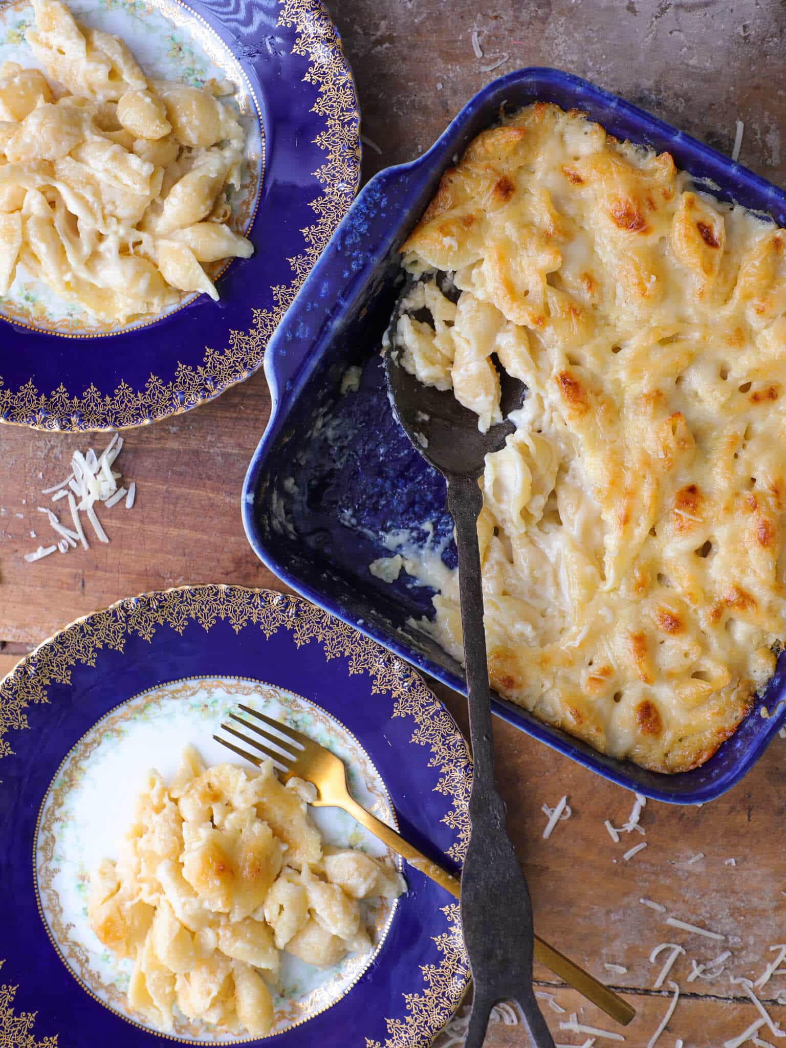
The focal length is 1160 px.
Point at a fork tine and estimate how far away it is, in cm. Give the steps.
Location: (260, 747)
Endpoints: (221, 725), (288, 765)
Apparent size = √((288 − 221)² + (765 − 725)²) = 78 px
True size ≈ 3.1 cm
Distance from the camera = focal length × true size / apparent size = 1160 × 3.1 / 78 = 46.1 cm
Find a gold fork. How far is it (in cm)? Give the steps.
Location: (339, 797)
Endpoints: (232, 715), (631, 1017)
Apparent size = √((631 − 232)² + (1017 − 715)²) = 500 px
True size ≈ 20.2 cm
Distance from the camera = focal length × true size / apparent size = 1160 × 20.2 / 500 = 46.9 cm
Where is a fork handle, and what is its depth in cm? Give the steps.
Location: (454, 888)
Endpoints: (330, 802), (632, 1018)
Apparent size = √((632 − 330)² + (1018 − 802)²) = 371 px
True size ≈ 14.3 cm
Distance from the camera = focal length × true size / apparent size = 1160 × 14.3 / 371 = 44.7 cm
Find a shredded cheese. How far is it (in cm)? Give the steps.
Location: (86, 496)
Endpoints: (28, 562), (122, 437)
Apparent size = √((122 − 28)² + (562 − 437)²) = 156 px
True size ≈ 6.5 cm
Distance from the camera = focal length × true size / apparent size = 1160 × 6.5 / 156 = 48.3 cm
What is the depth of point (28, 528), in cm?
48.7
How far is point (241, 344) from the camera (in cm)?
45.8
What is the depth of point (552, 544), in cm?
41.5
